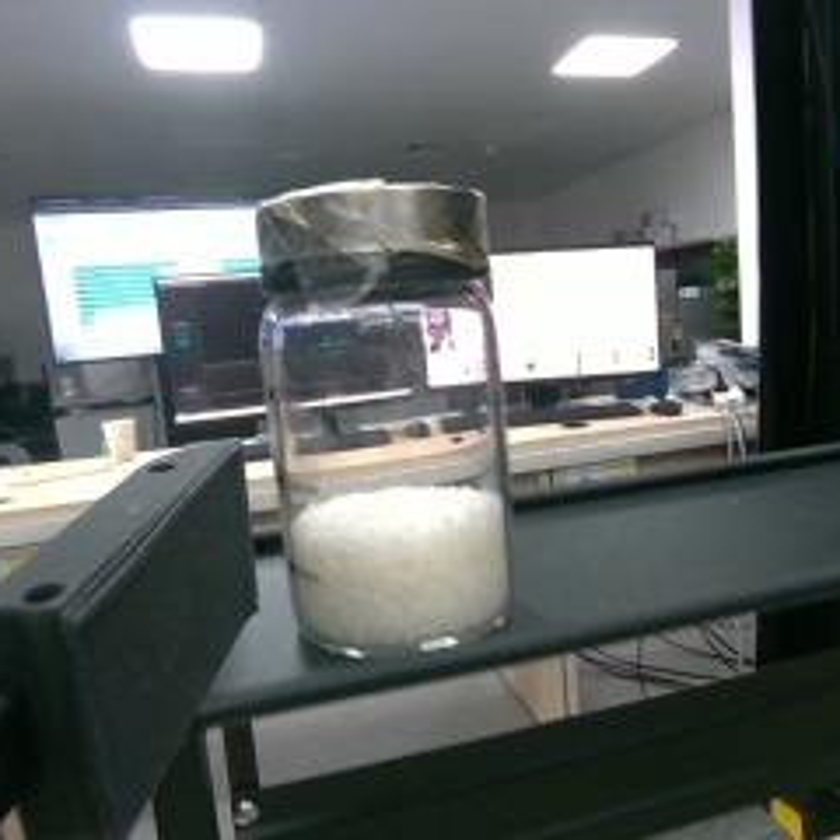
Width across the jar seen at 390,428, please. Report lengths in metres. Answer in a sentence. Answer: Side to side, the width of the jar seen at 390,428 is about 0.05 metres.
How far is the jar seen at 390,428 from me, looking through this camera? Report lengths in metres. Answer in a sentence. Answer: The estimated depth of the jar seen at 390,428 from the camera is 0.16 metres.
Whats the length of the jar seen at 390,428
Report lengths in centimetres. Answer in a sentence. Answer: Tip to tip, the jar seen at 390,428 measures about 10 centimetres.
